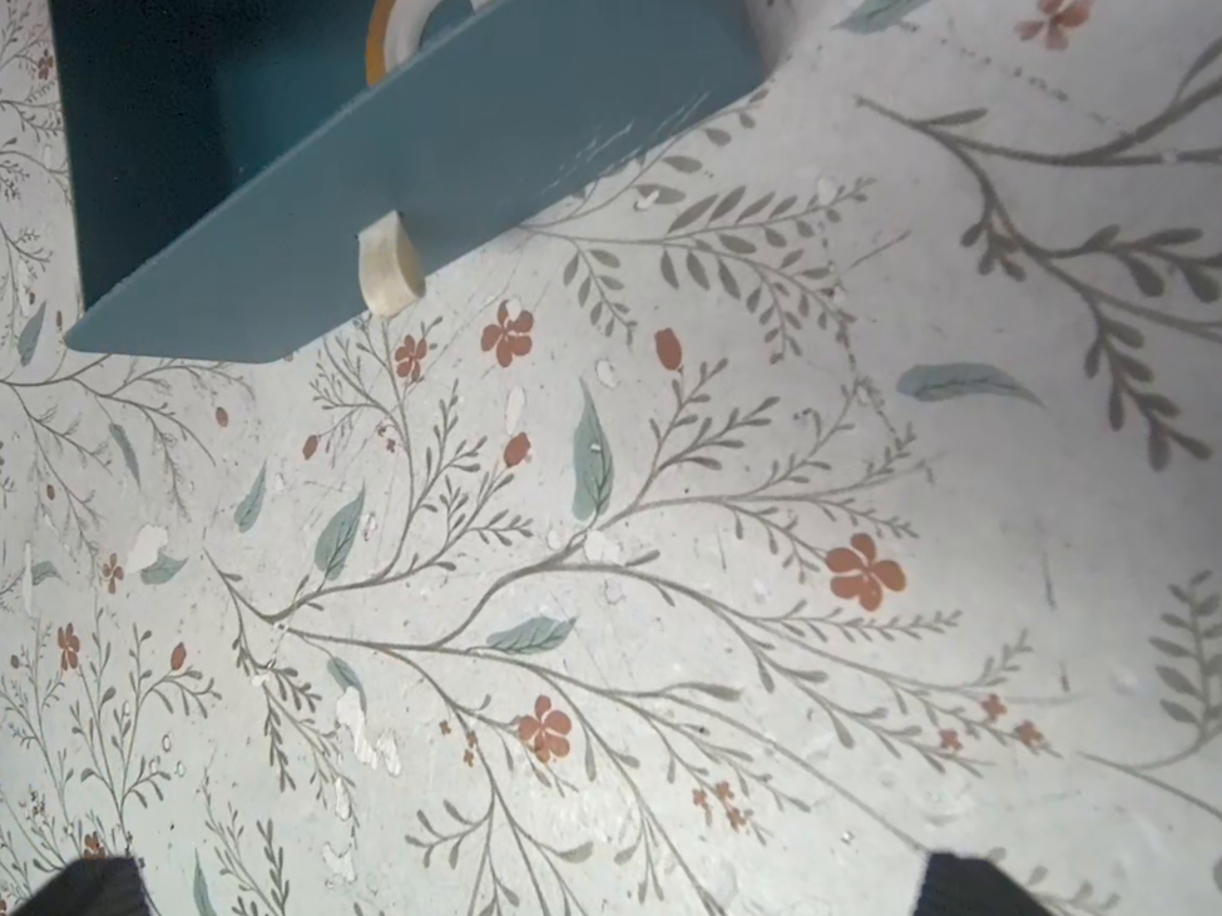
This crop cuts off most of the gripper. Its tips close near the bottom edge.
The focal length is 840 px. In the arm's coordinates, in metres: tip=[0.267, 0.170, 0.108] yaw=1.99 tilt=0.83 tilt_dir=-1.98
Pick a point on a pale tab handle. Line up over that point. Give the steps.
Pale tab handle: at (384, 251)
Going straight down, the gripper lands at: (818, 739)
Gap right in the picture ≈ -0.088 m
Gap up in the picture ≈ 0.103 m
Picture right, in the arm's axes = (cos(yaw), sin(yaw)) = (cos(1.99), sin(1.99)) = (-0.407, 0.913)
Picture up, in the arm's axes = (-sin(yaw), cos(yaw)) = (-0.913, -0.407)
Move = gap right * picture right + gap up * picture up = -0.088 * (-0.407, 0.913) + 0.103 * (-0.913, -0.407) = (-0.058, -0.122) m
New position = tip + move = (0.267, 0.170) + (-0.058, -0.122) = (0.209, 0.048) m
Length of the move = sqrt((-0.058)^2 + (-0.122)^2) = 0.135 m
Lined up to begin with (within 0.02 m)? 0.135 >= 0.02, so no
